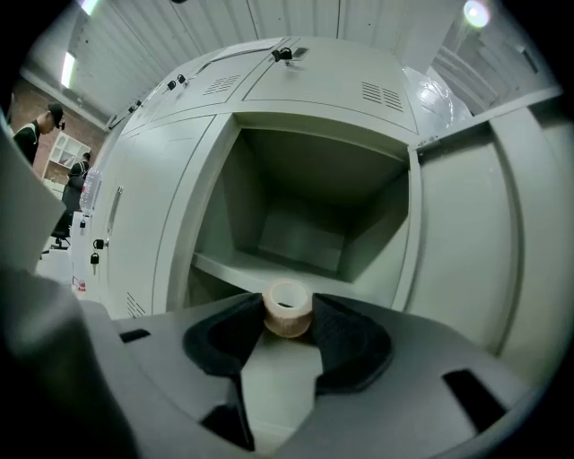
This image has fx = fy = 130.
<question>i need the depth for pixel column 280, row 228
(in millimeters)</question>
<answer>approximately 541 mm</answer>
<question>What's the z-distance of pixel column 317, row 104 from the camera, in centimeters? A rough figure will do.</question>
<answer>approximately 14 cm</answer>
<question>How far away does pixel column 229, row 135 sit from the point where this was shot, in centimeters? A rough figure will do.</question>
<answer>approximately 16 cm</answer>
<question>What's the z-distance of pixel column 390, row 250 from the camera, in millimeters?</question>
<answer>approximately 194 mm</answer>
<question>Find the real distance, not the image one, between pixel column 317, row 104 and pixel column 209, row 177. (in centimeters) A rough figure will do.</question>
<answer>approximately 17 cm</answer>
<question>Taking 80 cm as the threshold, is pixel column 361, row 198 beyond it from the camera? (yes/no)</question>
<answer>no</answer>
